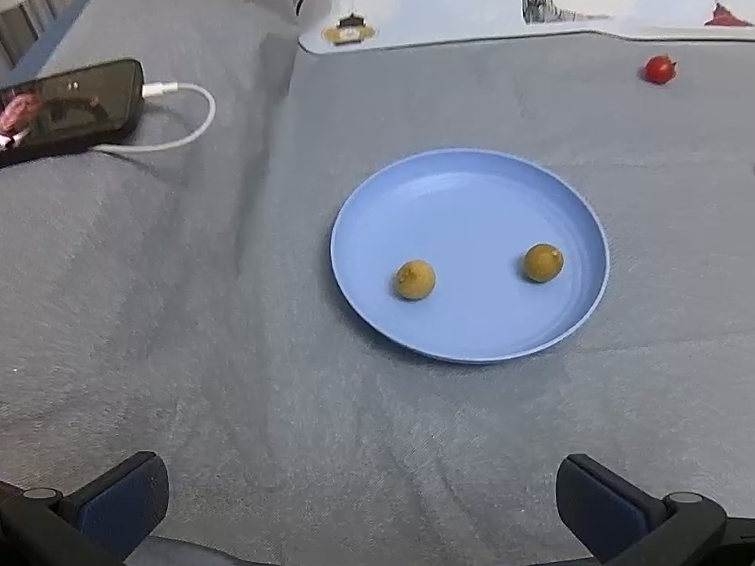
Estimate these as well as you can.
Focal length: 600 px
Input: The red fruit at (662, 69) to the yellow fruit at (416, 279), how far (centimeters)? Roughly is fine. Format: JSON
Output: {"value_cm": 38}
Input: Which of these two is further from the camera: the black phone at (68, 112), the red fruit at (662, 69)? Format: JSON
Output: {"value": "red fruit"}
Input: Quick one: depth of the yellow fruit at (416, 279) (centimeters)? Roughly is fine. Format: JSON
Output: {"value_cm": 40}
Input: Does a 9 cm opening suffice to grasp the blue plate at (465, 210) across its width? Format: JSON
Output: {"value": false}
